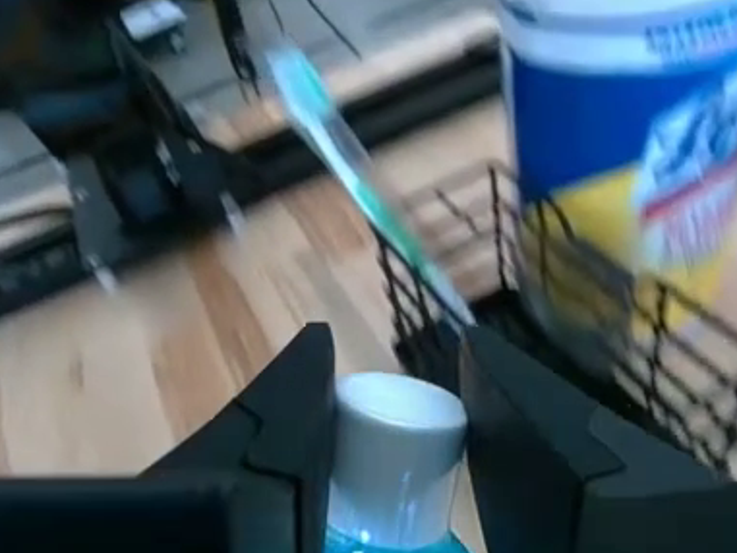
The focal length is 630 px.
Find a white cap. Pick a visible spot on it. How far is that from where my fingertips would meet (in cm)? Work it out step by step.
Where the fingertips would meet: at (394, 350), depth: about 10.9 cm
White cap: at (399, 414), depth: about 9.4 cm
Ahead = object depth - fingertip depth = 9.4 - 10.9 = -1.5 cm
Right of the fingertips: about -0.1 cm
Down from the fingertips: about 0.7 cm
Straight-line distance = sqrt(ahead^2 + right^2 + down^2) = sqrt((-1.5)^2 + (-0.1)^2 + 0.7^2) = 1.7 cm
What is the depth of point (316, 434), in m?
0.073
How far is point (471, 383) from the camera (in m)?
0.092
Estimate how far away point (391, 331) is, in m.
0.378
